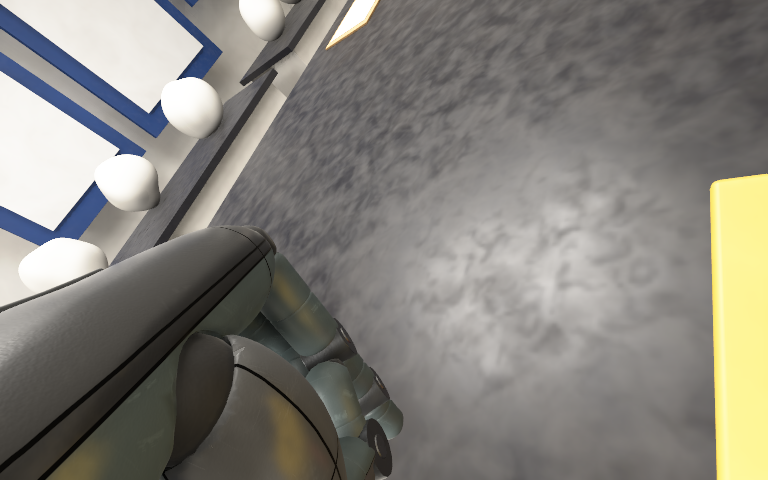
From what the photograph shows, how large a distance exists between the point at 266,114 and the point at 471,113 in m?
1.968

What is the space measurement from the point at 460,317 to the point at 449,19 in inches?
29.15

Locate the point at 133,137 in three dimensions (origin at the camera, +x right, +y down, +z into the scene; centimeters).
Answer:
(-220.2, -90.1, 344.8)

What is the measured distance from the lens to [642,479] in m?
0.263

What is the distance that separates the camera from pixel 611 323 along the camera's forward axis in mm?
328

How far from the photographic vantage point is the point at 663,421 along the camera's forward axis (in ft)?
0.894

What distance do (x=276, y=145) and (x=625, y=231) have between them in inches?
40.84

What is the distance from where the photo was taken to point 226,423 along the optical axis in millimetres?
76

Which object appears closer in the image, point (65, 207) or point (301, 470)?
point (301, 470)

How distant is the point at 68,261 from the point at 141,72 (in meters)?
2.113

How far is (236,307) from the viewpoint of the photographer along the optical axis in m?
0.101

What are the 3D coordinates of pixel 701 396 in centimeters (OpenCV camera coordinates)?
(21.6, 10.6, 26.7)

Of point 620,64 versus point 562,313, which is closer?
point 562,313

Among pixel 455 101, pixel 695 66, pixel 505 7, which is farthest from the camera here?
pixel 505 7

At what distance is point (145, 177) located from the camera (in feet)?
6.985

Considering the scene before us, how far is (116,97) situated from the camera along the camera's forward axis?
3074 mm

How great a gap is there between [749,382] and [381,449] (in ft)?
0.357

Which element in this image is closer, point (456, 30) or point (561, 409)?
point (561, 409)

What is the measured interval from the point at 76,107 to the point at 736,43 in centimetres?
369.8

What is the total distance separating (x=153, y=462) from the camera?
0.064 m

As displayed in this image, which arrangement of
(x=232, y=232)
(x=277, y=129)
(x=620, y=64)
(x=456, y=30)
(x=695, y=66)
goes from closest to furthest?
(x=232, y=232), (x=695, y=66), (x=620, y=64), (x=456, y=30), (x=277, y=129)

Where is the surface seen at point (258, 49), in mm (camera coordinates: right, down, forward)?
(-1403, -2130, 4386)

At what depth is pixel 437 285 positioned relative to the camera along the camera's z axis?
1.552 feet
